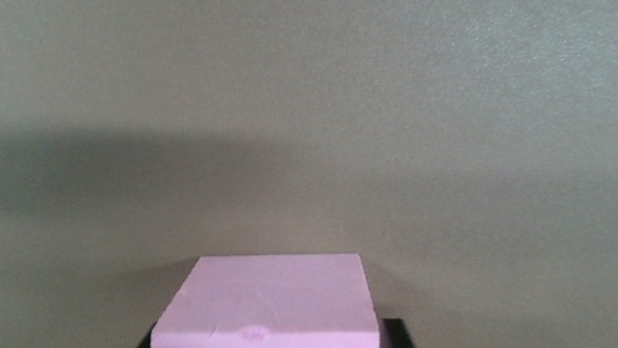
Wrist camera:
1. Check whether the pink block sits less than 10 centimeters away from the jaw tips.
yes
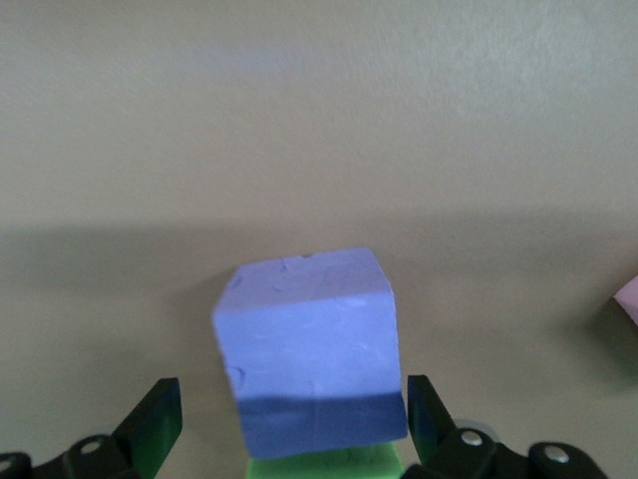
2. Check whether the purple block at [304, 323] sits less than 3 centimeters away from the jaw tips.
no
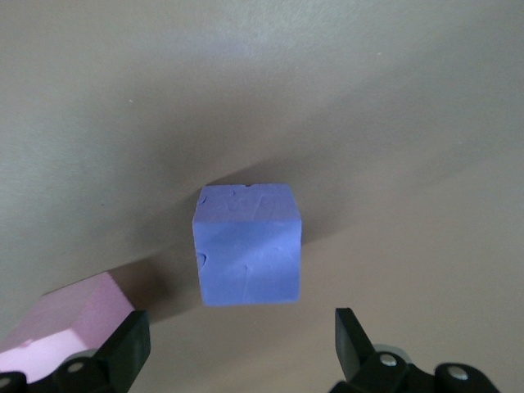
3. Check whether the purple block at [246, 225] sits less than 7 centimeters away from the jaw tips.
yes
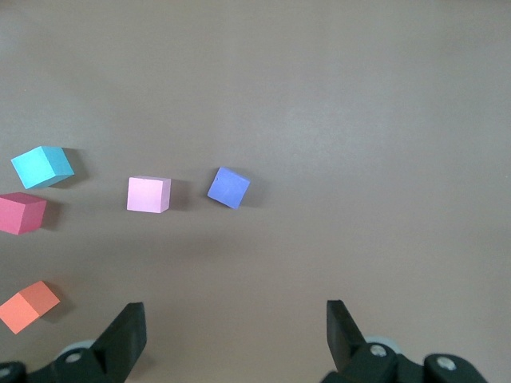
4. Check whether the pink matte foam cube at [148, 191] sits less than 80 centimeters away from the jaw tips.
yes
